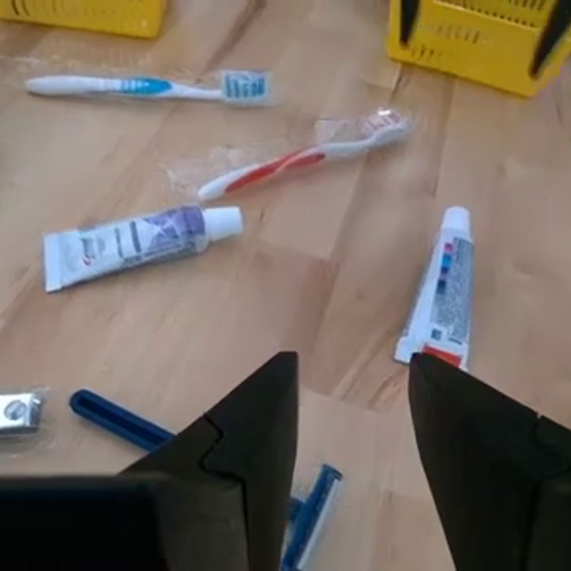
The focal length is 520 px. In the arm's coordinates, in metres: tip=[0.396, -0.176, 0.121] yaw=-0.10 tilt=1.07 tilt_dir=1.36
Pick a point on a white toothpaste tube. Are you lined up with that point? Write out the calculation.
White toothpaste tube: pixel (89, 252)
Spot straight below the gripper: (275, 536)
Offset right in the picture ≈ -0.100 m
Offset up in the picture ≈ 0.123 m
Picture right, in the arm's axes = (cos(yaw), sin(yaw)) = (cos(-0.10), sin(-0.10)) = (0.995, -0.100)
Picture up, in the arm's axes = (-sin(yaw), cos(yaw)) = (0.100, 0.995)
Move = offset right × picture right + offset up × picture up = -0.100 × (0.995, -0.100) + 0.123 × (0.100, 0.995) = (-0.087, 0.132) m
Target = tip + move = (0.396, -0.176) + (-0.087, 0.132) = (0.309, -0.044) m
Distance to move = √((-0.087)² + 0.132²) = 0.158 m
Lined up (within 0.02 m)? 0.158 ≥ 0.02, so no
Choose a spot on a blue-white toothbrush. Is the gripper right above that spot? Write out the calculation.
Blue-white toothbrush: pixel (245, 89)
Spot straight below the gripper: (275, 536)
Offset right in the picture ≈ -0.037 m
Offset up in the picture ≈ 0.273 m
Picture right, in the arm's axes = (cos(yaw), sin(yaw)) = (cos(-0.10), sin(-0.10)) = (0.995, -0.100)
Picture up, in the arm's axes = (-sin(yaw), cos(yaw)) = (0.100, 0.995)
Move = offset right × picture right + offset up × picture up = -0.037 × (0.995, -0.100) + 0.273 × (0.100, 0.995) = (-0.010, 0.275) m
Target = tip + move = (0.396, -0.176) + (-0.010, 0.275) = (0.386, 0.099) m
Distance to move = √((-0.010)² + 0.275²) = 0.275 m
Lined up (within 0.02 m)? 0.275 ≥ 0.02, so no
